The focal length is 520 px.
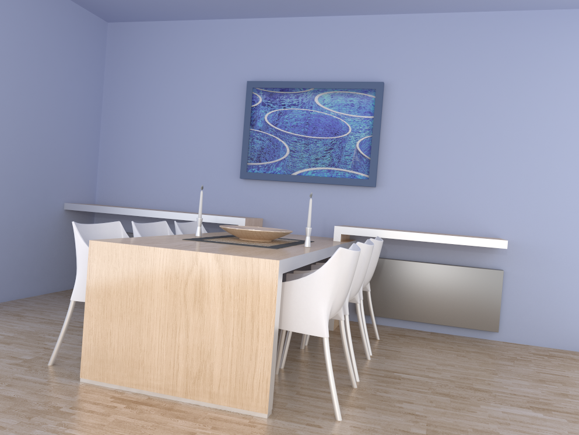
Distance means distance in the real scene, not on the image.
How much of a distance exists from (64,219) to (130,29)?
2.00 m

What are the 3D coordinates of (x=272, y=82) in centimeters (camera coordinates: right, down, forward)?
(-15, -123, 471)

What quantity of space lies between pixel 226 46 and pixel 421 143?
6.72 ft

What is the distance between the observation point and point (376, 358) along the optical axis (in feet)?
11.4

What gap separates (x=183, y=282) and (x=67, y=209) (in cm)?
296

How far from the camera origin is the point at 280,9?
458 cm

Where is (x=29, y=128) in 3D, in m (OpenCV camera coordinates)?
(-2.21, -0.75, 4.38)

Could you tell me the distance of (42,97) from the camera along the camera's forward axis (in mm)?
4499

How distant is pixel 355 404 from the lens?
8.51 ft

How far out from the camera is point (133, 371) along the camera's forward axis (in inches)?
99.3

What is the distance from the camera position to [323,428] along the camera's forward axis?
7.48 ft

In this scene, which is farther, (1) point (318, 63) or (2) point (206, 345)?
(1) point (318, 63)

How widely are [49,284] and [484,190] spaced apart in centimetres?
395

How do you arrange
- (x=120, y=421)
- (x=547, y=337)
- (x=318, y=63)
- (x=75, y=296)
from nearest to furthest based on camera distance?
(x=120, y=421) < (x=75, y=296) < (x=547, y=337) < (x=318, y=63)

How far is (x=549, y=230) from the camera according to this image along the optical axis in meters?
4.15

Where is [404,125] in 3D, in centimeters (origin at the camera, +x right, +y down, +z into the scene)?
(100, -79, 446)

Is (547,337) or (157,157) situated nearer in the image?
(547,337)

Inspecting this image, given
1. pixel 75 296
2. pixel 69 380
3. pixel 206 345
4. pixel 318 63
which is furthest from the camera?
pixel 318 63

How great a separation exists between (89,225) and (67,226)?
212 centimetres

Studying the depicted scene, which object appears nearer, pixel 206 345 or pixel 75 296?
pixel 206 345

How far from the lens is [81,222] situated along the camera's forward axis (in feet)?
16.8

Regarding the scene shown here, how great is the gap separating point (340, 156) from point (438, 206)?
938 millimetres

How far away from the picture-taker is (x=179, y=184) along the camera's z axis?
16.6ft
